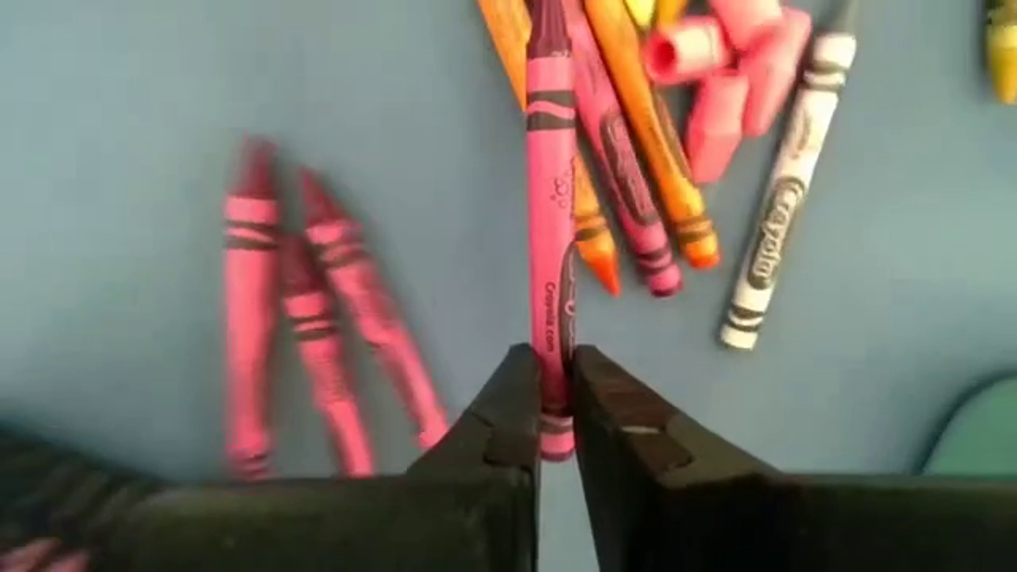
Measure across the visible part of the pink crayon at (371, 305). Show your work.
True size ≈ 1.0 cm
Endpoints: (353, 314), (390, 296)
Apparent size = √((390 − 353)² + (314 − 296)²) = 41 px
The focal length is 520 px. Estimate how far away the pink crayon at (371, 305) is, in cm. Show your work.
Distance = focal length × true size / apparent size = 520 × 1.0 / 41 = 12.7 cm
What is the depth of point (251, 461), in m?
0.133
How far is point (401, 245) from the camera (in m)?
0.126
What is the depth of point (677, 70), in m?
0.111
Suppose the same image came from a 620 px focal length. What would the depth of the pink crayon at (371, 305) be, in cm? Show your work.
Distance = focal length × true size / apparent size = 620 × 1.0 / 41 = 15.1 cm
